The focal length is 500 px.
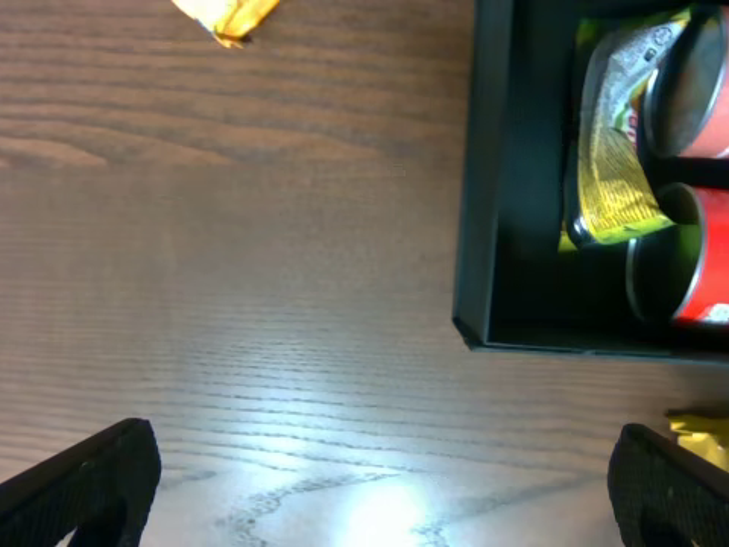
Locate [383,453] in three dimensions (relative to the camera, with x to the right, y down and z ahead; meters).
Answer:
(0.011, 0.104, 0.284)

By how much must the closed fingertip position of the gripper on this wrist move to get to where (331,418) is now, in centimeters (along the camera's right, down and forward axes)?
(-2.1, 5.0, 19.1)

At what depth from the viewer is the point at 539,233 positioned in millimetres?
269

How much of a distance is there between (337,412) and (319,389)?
0.017 m

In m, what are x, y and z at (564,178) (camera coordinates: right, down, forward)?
(0.109, -0.052, 0.266)

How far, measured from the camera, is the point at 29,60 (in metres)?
0.293

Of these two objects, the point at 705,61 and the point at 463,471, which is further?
the point at 463,471

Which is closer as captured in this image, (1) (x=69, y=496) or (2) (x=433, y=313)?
(1) (x=69, y=496)

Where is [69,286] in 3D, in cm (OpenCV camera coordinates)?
(-17.5, 0.8, 29.6)

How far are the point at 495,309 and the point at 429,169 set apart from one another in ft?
0.283

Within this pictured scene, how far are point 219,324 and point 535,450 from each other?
0.195 meters

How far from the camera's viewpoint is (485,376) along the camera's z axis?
277mm

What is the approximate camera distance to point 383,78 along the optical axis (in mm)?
276

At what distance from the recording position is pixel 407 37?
0.274 metres

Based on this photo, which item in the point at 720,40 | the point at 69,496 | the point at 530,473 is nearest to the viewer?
the point at 69,496

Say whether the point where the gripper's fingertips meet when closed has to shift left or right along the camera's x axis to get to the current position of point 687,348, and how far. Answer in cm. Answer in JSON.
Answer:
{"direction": "right", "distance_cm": 13.8}

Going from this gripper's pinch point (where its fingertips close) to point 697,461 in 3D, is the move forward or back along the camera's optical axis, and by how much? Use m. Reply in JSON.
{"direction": "back", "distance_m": 0.021}

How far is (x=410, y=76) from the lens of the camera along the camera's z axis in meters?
0.274

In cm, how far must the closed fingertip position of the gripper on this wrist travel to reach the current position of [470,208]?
18.6

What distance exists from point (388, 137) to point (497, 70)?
3.16 inches

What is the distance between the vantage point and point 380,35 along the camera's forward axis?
0.275 meters

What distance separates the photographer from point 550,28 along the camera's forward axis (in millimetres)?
264

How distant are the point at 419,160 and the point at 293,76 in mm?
86

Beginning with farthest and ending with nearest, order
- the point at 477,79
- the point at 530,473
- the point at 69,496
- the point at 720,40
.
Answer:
1. the point at 530,473
2. the point at 477,79
3. the point at 720,40
4. the point at 69,496

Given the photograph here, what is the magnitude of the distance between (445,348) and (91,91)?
0.830ft

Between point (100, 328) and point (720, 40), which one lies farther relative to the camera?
point (100, 328)

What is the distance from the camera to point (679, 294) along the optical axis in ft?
0.688
